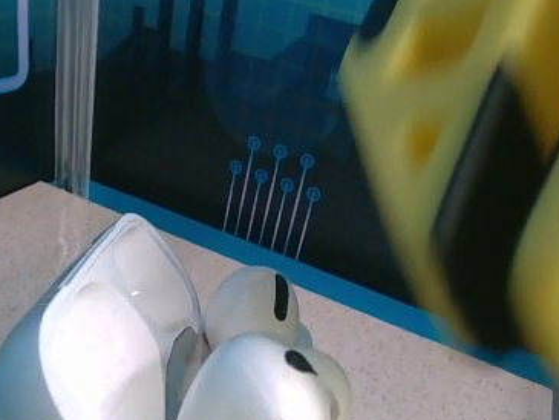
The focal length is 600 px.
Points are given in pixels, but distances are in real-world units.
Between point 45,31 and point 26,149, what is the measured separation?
157mm

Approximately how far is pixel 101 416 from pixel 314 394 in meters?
0.023

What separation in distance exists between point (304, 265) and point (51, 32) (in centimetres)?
44.9

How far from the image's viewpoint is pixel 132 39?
0.785m

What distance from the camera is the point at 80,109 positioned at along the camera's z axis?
831mm

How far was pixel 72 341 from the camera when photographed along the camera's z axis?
0.061 metres

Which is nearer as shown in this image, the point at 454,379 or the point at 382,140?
the point at 382,140

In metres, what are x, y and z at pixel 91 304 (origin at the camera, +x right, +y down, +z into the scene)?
(-0.022, 0.011, 0.069)

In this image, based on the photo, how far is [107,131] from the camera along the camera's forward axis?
852mm

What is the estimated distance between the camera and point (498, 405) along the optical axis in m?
0.601

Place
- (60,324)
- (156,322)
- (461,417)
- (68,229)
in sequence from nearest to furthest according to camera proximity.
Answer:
1. (60,324)
2. (156,322)
3. (461,417)
4. (68,229)

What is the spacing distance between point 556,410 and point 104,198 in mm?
638

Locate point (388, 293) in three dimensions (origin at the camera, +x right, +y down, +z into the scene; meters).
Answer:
(0.136, 0.106, 0.760)

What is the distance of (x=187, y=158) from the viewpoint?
0.815 m

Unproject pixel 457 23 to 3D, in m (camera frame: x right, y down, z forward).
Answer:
(0.020, -0.021, 0.070)

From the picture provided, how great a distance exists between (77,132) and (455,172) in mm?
855

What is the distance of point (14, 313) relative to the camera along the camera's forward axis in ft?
1.874

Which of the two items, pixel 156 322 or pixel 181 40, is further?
pixel 181 40

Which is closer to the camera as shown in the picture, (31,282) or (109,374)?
(109,374)

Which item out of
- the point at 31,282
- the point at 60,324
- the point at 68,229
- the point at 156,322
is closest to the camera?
the point at 60,324

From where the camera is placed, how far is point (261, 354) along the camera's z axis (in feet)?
0.208

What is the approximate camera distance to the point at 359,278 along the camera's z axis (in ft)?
2.525

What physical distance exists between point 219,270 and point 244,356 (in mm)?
663
